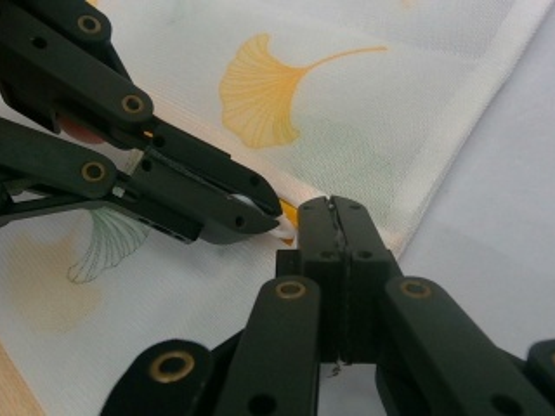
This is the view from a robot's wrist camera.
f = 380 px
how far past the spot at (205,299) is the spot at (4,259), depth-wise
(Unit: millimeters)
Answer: 31 millimeters
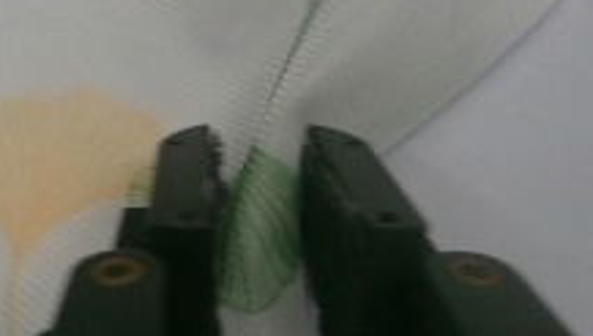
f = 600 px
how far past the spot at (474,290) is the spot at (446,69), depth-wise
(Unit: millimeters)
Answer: 40 millimeters
